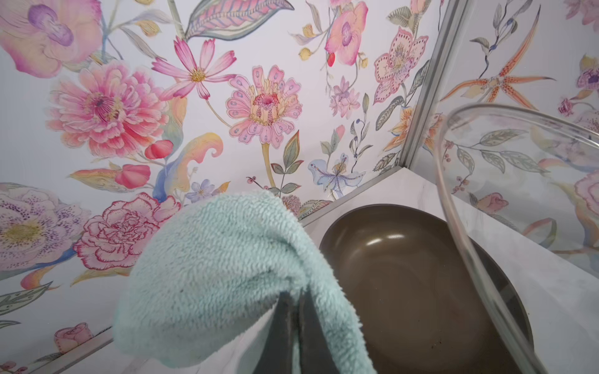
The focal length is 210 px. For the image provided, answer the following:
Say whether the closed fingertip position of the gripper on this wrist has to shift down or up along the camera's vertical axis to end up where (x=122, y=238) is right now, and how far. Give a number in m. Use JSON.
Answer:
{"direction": "down", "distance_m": 0.036}

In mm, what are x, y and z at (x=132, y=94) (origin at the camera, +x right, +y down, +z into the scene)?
(-208, -105, 265)

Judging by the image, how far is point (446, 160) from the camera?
638 mm

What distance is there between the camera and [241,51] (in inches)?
12.28

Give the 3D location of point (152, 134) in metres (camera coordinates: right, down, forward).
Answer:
(-0.205, -0.064, 0.300)

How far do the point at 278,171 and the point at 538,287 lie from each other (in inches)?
22.15

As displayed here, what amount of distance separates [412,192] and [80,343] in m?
0.814

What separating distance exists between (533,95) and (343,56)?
415 mm

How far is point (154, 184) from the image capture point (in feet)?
1.098

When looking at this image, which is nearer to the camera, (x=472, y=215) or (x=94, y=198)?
(x=94, y=198)

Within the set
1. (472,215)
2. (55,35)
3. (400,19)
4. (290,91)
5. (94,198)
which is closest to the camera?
(55,35)

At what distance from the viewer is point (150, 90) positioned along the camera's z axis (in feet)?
0.898

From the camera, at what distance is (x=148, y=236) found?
370 mm

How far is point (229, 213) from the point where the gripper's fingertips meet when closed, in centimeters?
4.8

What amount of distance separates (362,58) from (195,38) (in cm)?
32.4

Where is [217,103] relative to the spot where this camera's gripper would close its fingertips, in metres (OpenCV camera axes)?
(-0.123, -0.167, 0.233)

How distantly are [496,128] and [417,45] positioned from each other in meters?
0.272

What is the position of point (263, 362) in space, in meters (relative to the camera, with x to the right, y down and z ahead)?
(-0.009, 0.048, 0.060)

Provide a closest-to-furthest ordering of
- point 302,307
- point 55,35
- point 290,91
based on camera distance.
point 302,307 < point 55,35 < point 290,91

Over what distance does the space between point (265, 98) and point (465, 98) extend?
527mm

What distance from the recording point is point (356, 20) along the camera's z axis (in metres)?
0.389

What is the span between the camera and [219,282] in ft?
0.280

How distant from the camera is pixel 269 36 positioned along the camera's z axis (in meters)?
0.323

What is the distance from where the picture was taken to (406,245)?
1.458ft

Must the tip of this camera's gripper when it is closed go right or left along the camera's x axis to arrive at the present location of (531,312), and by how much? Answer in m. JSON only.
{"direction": "right", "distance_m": 0.428}

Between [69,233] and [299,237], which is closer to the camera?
[299,237]

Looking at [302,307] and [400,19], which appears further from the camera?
[400,19]
